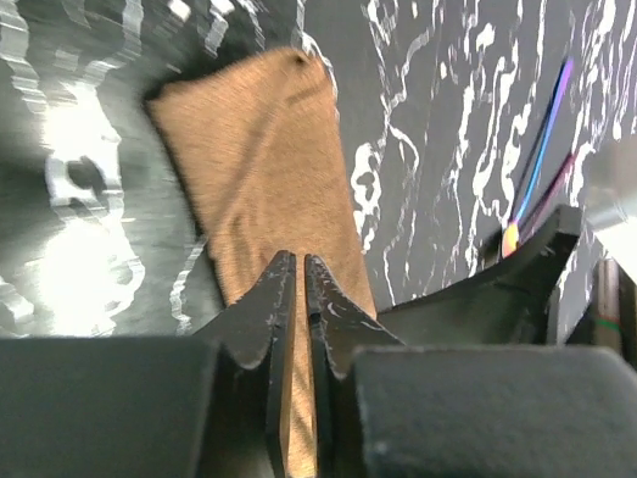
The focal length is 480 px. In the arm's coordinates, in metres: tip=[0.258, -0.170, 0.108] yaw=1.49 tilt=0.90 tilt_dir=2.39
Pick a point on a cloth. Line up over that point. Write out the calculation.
Cloth: pixel (251, 131)
Where the gripper would land: (175, 206)
Gap right in the picture ≈ 0.029 m
Gap up in the picture ≈ 0.035 m
Picture right, in the arm's axes = (cos(yaw), sin(yaw)) = (cos(1.49), sin(1.49)) = (0.081, 0.997)
Picture up, in the arm's axes = (-sin(yaw), cos(yaw)) = (-0.997, 0.081)
Move = gap right · picture right + gap up · picture up = 0.029 · (0.081, 0.997) + 0.035 · (-0.997, 0.081) = (-0.033, 0.032) m
Goal = tip + move = (0.258, -0.170) + (-0.033, 0.032) = (0.225, -0.138) m
Distance to move = √((-0.033)² + 0.032²) = 0.046 m
Lined up already (within 0.02 m)? 0.046 ≥ 0.02, so no
